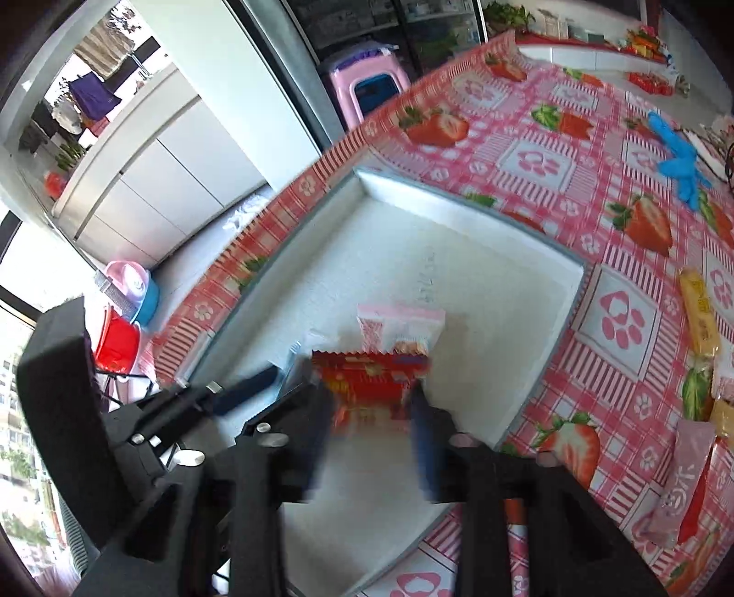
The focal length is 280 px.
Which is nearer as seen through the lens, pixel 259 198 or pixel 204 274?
pixel 204 274

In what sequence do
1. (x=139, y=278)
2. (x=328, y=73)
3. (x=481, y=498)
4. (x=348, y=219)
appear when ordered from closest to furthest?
(x=481, y=498), (x=348, y=219), (x=328, y=73), (x=139, y=278)

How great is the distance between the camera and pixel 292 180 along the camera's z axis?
0.736 ft

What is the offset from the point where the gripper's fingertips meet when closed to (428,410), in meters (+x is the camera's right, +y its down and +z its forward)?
(0.019, -0.003, -0.035)

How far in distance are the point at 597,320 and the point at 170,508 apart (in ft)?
0.801

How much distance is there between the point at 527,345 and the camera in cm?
16.3

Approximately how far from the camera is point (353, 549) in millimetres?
142

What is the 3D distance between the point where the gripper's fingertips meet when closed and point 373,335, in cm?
5.2

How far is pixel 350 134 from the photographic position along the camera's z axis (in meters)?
0.235

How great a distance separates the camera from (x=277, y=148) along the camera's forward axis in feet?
3.211

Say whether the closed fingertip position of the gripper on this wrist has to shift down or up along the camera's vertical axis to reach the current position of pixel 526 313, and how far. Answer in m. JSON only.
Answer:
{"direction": "up", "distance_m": 0.037}

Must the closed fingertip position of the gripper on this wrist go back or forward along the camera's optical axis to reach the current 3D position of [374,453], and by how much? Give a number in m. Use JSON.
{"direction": "forward", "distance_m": 0.038}

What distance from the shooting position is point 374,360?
112 millimetres

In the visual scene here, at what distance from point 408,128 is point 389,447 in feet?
1.018

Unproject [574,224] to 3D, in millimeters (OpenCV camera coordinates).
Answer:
(172, -76, 184)

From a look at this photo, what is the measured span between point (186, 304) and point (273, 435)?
191 millimetres

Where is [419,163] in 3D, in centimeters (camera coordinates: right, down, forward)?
(5.1, -15.5, 25.9)

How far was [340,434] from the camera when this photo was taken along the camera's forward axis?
0.178 metres

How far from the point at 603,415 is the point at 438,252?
17.1cm

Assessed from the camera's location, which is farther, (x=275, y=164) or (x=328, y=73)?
(x=275, y=164)

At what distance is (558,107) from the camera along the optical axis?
9.67 inches

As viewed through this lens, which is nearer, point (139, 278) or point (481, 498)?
point (481, 498)

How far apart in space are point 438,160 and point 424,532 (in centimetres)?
30.8

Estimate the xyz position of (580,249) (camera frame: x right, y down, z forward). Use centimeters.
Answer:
(16.7, -5.1, 17.6)

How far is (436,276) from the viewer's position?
0.201 metres

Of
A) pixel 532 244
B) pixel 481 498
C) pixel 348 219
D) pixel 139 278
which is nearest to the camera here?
pixel 481 498

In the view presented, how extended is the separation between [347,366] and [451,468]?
2.30 inches
